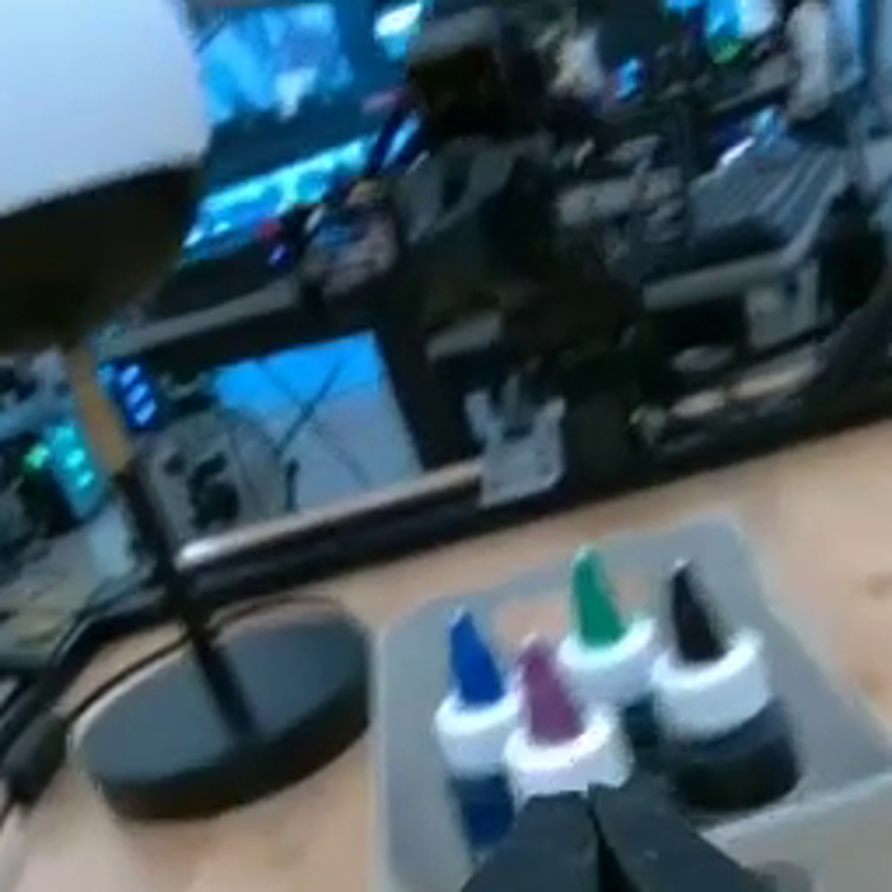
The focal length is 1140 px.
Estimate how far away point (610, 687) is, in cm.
30.5
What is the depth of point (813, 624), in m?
0.490
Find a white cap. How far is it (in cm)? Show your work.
Location: (715, 694)
Edge pixels: (655, 705), (765, 673)
Size in pixels = sqrt((765 - 655)^2 + (705 - 673)^2) = 115 px
Real size: about 2.9 cm
Depth = focal length * real size / size in pixels = 1140 * 2.9 / 115 = 28.7 cm
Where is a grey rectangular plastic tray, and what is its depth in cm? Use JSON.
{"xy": [837, 848], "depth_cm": 25.8}
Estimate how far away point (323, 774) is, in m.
0.506
